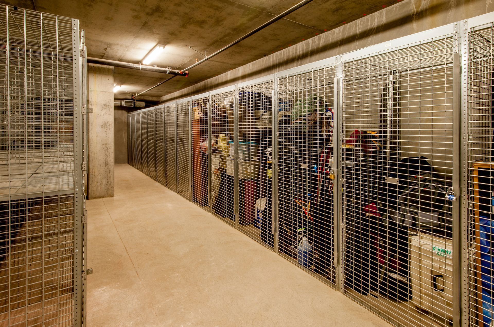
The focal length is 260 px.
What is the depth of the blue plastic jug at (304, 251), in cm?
286.1
